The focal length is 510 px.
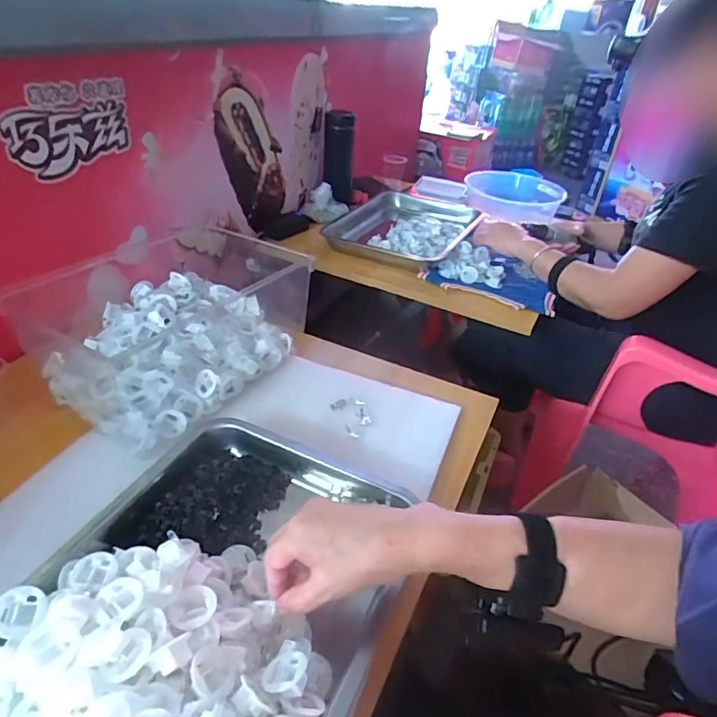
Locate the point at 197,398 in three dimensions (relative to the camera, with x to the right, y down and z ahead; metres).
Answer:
(-0.199, 0.049, 0.625)

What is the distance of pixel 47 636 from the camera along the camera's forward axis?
0.347m

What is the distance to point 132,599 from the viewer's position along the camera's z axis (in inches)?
14.82

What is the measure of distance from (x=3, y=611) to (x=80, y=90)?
2.052ft

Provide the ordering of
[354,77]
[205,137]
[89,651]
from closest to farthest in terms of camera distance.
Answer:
[89,651], [205,137], [354,77]

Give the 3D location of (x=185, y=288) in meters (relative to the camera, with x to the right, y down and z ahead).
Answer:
(-0.243, -0.099, 0.714)

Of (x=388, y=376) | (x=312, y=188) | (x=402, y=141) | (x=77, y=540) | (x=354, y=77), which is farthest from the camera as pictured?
(x=402, y=141)

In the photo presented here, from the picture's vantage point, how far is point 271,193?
1067mm

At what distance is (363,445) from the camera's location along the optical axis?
0.614 m

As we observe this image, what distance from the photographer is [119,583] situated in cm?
38.4

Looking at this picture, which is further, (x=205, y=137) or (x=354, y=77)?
(x=354, y=77)

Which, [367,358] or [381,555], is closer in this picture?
[381,555]

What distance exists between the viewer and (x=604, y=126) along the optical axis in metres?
2.270

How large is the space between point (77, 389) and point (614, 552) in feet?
1.888

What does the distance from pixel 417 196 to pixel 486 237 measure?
32.1 cm

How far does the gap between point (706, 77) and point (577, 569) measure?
0.842m

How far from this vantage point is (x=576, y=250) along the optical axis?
109.4 centimetres

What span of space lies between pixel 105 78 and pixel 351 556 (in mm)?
711

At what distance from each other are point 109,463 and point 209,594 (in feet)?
0.807

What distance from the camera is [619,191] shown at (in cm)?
228.0

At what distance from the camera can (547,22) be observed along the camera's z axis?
6.848ft

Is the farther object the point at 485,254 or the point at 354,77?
the point at 354,77

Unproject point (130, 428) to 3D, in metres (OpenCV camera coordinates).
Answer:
(-0.266, 0.082, 0.591)
